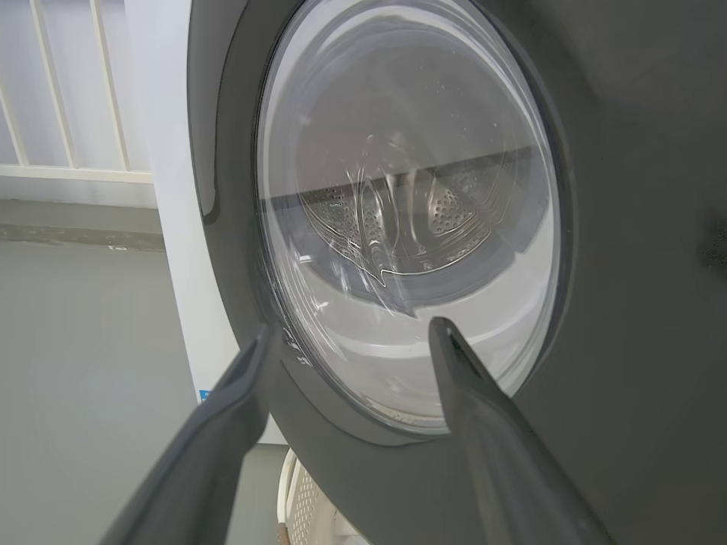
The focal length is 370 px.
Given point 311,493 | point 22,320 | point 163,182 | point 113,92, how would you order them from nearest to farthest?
point 163,182 < point 311,493 < point 22,320 < point 113,92

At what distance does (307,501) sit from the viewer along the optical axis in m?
0.50

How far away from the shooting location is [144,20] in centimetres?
34.0

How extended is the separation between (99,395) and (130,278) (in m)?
0.46

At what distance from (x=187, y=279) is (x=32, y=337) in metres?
0.64

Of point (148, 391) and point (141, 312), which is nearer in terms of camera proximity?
point (148, 391)

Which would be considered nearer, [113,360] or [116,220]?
[113,360]

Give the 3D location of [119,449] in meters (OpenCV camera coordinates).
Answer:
(-0.391, 0.283, 0.598)

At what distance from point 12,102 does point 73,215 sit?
0.38 m

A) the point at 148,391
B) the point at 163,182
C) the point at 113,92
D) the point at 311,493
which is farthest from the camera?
the point at 113,92

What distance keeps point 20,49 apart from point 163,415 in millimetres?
1172

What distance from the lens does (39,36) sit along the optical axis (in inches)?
39.92

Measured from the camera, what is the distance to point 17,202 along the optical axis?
1331mm

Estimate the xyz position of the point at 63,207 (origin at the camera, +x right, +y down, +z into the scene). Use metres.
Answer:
(-1.074, -0.232, 1.320)

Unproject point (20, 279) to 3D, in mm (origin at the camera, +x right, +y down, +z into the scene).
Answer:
(-955, 21, 1020)

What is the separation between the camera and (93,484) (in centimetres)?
54.4

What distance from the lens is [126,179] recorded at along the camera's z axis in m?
1.24

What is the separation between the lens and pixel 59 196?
133.0 cm

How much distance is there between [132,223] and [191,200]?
3.338ft

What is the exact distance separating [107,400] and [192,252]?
43.6 centimetres

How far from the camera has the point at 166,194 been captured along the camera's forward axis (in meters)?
0.42

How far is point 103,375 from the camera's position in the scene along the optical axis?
73.4 cm

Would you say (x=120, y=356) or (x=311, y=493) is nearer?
(x=311, y=493)
